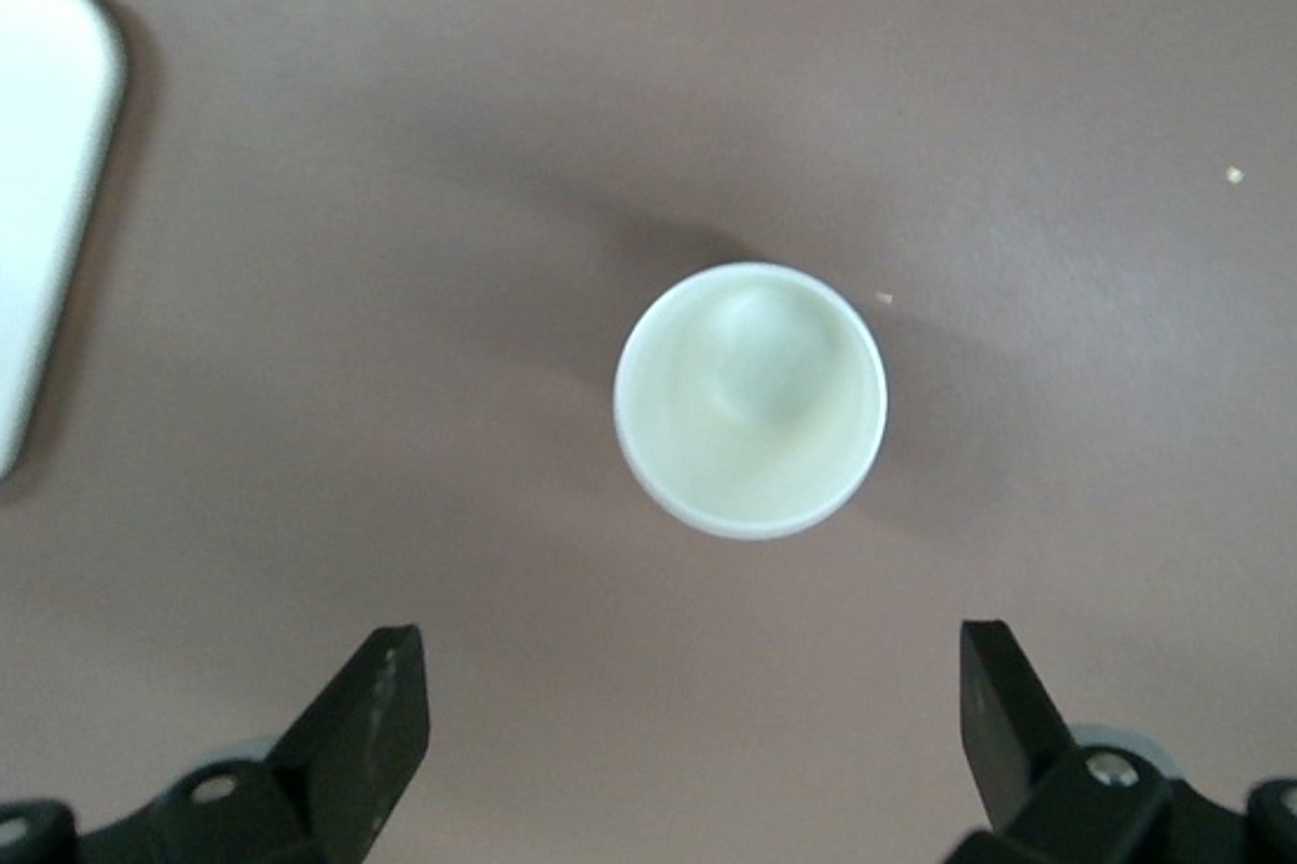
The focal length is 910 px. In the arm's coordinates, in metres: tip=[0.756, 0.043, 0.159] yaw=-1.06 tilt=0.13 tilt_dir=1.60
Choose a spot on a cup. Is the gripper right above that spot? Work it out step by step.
Cup: pixel (750, 396)
Spot straight below the gripper: (772, 446)
Error right in the image: about -0.008 m
Error up in the image: about 0.017 m
Image right, in the arm's axes = (cos(yaw), sin(yaw)) = (cos(-1.06), sin(-1.06)) = (0.489, -0.872)
Image up, in the arm's axes = (-sin(yaw), cos(yaw)) = (0.872, 0.489)
Move = error right * image right + error up * image up = -0.008 * (0.489, -0.872) + 0.017 * (0.872, 0.489) = (0.011, 0.015) m
Goal = tip + move = (0.756, 0.043) + (0.011, 0.015) = (0.767, 0.058) m
Distance to move = sqrt(0.011^2 + 0.015^2) = 0.019 m
Lined up (within 0.02 m)? 0.019 < 0.02, so yes
